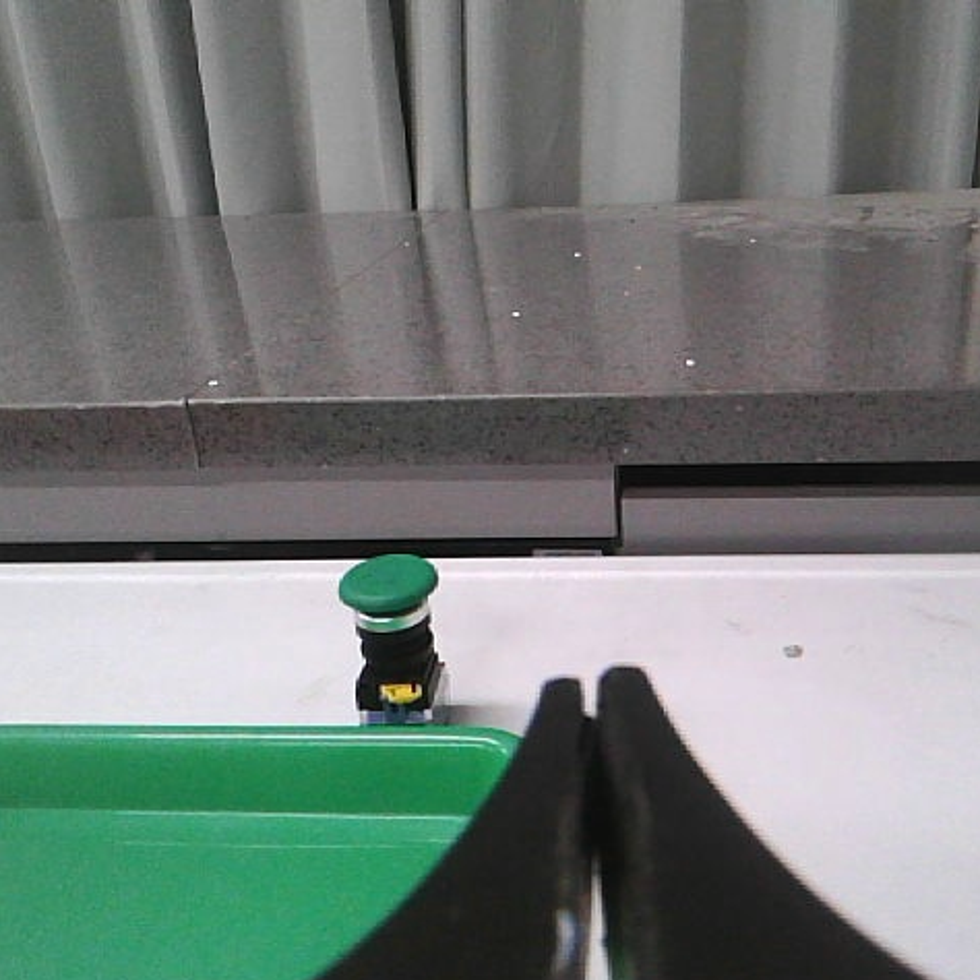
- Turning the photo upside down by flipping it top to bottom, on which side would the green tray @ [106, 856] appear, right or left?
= left
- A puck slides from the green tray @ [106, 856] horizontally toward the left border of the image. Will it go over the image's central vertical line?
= no
